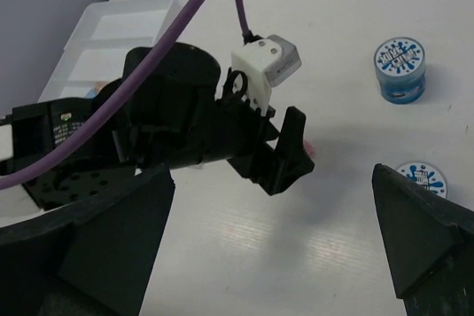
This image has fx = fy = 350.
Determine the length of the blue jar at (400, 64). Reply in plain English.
close to 0.088 m
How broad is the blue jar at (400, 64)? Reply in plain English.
Around 0.060 m, I'd say.
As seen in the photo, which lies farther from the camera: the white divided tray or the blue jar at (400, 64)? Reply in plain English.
The white divided tray.
